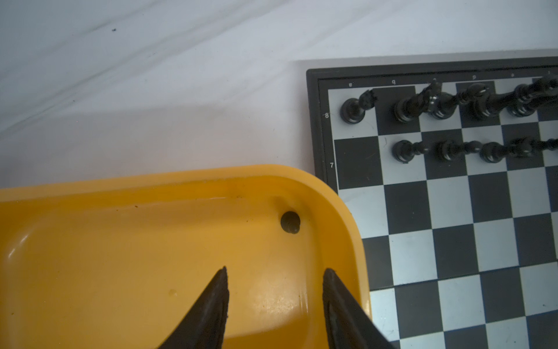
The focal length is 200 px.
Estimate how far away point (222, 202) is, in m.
0.15
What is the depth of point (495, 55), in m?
0.19
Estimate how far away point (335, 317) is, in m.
0.08
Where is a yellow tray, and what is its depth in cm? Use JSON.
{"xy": [120, 187], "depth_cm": 9.0}
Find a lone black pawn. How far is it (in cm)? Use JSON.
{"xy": [291, 222], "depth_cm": 15.3}
